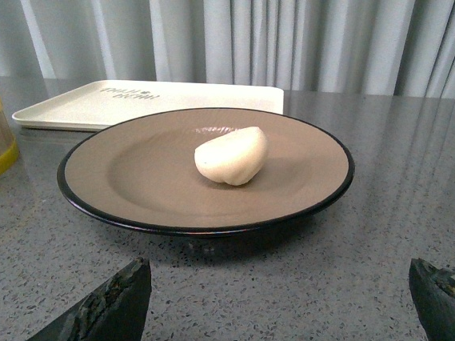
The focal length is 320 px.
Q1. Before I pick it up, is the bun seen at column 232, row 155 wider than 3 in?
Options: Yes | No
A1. No

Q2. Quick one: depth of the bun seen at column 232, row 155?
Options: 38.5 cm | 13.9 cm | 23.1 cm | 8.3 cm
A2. 23.1 cm

